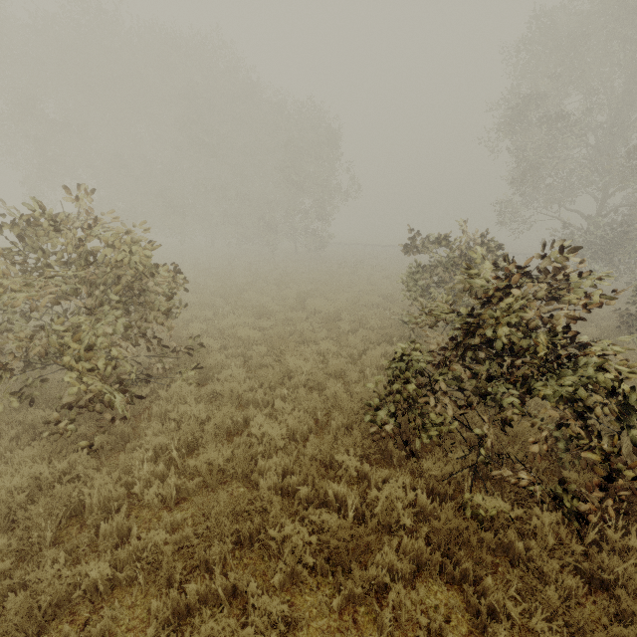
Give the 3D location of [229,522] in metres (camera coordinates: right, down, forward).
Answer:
(-1.03, 2.35, 3.68)

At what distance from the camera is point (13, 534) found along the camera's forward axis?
141 inches

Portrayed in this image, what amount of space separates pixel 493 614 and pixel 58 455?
220 inches

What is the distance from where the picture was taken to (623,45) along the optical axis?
15.6 metres

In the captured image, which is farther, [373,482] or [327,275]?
[327,275]

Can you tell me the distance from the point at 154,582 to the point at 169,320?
5344 mm

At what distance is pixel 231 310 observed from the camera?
11.7 meters

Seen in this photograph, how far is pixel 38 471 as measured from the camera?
157 inches

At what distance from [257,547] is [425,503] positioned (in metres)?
2.20

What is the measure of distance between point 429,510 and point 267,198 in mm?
26833

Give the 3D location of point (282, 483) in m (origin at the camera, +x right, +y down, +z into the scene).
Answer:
(-0.50, 2.26, 4.38)

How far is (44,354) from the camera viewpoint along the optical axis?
15.1 ft

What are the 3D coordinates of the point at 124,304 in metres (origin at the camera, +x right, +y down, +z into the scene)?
(-3.51, -0.26, 5.78)

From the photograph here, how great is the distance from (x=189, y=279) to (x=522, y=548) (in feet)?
53.7

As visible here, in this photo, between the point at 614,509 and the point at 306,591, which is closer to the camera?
the point at 306,591

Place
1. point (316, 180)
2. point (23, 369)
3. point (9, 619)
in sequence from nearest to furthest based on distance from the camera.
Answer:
point (9, 619), point (23, 369), point (316, 180)

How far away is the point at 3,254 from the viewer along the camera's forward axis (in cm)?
501

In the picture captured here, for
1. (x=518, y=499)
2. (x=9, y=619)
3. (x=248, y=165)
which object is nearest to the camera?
(x=9, y=619)

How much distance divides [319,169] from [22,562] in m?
25.7

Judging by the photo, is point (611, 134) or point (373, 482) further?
point (611, 134)

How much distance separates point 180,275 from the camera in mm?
7039

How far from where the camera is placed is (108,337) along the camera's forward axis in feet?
15.6

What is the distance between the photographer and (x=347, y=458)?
469 centimetres
